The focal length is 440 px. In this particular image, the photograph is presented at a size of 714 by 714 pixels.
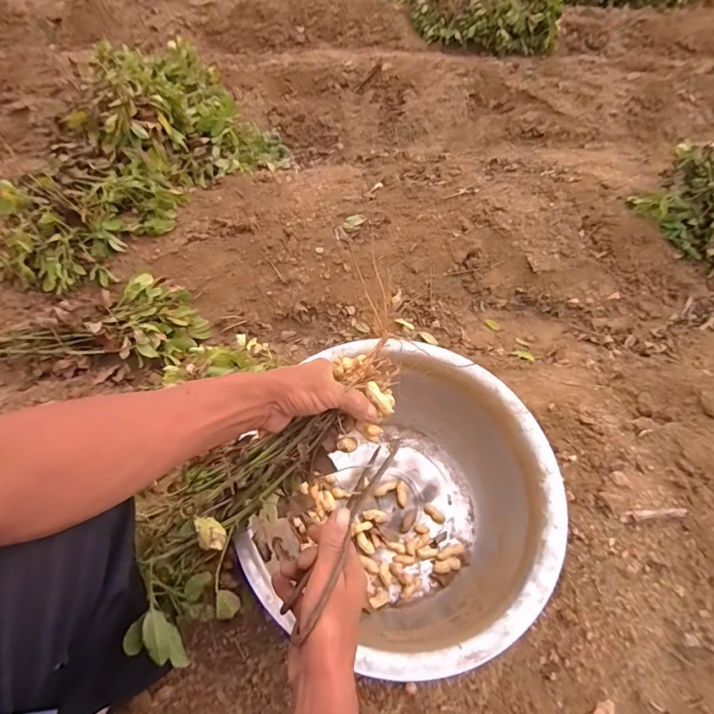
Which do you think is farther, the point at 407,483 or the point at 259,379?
the point at 407,483

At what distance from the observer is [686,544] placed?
0.749 m

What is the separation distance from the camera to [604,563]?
0.736 m

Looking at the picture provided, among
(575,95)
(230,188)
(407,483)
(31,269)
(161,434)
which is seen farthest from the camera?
(575,95)

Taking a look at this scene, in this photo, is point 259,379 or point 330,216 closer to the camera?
point 259,379

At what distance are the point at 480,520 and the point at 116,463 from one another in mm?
589

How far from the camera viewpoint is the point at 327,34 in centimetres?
206.0

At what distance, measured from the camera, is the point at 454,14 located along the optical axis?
208.6cm

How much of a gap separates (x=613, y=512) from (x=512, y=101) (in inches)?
63.36

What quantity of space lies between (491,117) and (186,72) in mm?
1109

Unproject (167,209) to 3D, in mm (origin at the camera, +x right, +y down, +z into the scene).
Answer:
(-483, -376, 1108)

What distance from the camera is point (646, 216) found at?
123.3 cm

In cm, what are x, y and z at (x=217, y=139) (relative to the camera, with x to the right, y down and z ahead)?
(-40.6, -63.5, 127.0)

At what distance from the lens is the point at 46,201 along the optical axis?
3.380ft

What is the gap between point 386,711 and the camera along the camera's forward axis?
64.0 centimetres

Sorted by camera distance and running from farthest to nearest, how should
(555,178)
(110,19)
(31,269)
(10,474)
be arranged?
1. (110,19)
2. (555,178)
3. (31,269)
4. (10,474)

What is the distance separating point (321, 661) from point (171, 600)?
278mm

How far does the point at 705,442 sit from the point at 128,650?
99.4cm

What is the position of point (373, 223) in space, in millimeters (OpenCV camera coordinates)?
(45, -358, 1167)

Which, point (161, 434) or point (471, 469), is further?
point (471, 469)

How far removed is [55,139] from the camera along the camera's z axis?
41.76 inches

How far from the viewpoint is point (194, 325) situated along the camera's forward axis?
1034 millimetres

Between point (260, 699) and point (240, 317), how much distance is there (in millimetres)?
750
